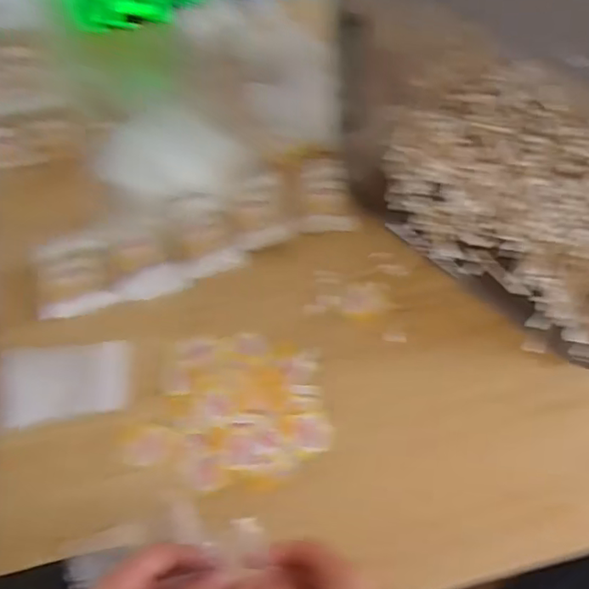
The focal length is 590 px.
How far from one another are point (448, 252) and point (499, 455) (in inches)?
8.49

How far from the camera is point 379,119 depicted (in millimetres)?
618

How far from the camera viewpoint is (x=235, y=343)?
0.586 m

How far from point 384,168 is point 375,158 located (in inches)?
0.73

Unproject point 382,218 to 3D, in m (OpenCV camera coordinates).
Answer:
(0.094, -0.078, 0.635)

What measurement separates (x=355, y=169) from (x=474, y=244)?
0.155 metres

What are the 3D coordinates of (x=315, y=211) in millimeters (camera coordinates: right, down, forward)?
(26, -84, 646)

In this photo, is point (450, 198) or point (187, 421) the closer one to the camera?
point (187, 421)

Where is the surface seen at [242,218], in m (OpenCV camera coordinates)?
(-0.048, -0.074, 0.644)

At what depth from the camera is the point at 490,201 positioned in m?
0.585

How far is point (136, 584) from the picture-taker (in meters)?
0.375

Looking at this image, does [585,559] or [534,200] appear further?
[534,200]

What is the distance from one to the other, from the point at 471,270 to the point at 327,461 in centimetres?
24.3

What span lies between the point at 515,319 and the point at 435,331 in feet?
0.258

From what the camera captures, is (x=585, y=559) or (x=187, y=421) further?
(x=187, y=421)

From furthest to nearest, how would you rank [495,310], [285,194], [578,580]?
[285,194], [495,310], [578,580]

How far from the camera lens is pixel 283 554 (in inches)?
15.04

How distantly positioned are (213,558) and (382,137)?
1.452 feet

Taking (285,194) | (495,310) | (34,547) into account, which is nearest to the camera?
(34,547)

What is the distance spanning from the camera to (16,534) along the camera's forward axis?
498 millimetres

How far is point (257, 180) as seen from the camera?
2.172ft

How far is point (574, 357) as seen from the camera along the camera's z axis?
0.511 m

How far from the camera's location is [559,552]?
1.451ft
